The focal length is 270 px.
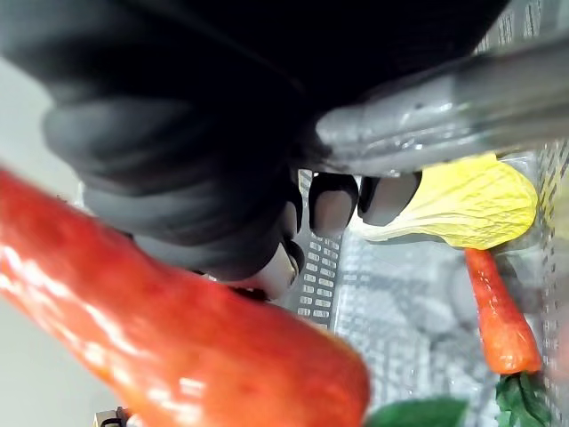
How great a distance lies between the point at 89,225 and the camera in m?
0.090

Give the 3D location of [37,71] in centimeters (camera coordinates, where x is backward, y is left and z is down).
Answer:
(-4.0, 3.6, -2.3)

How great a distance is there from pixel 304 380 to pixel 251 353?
0.76 inches

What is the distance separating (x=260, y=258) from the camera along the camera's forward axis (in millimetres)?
83

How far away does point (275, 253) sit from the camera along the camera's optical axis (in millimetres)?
87

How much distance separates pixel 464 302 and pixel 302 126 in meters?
0.278

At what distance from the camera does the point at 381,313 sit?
313 mm

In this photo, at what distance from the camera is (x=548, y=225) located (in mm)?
180

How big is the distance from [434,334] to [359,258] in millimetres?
116

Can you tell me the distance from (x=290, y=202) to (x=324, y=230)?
0.032m

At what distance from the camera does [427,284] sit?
11.38 inches

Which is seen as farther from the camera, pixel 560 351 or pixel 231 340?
pixel 560 351

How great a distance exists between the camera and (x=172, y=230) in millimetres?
64

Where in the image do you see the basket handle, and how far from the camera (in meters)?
(462, 116), 0.050 meters

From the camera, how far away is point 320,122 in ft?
0.209

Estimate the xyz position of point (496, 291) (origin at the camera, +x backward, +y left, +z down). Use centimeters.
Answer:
(-21.6, -17.7, 5.4)

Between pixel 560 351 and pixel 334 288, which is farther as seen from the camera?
pixel 334 288
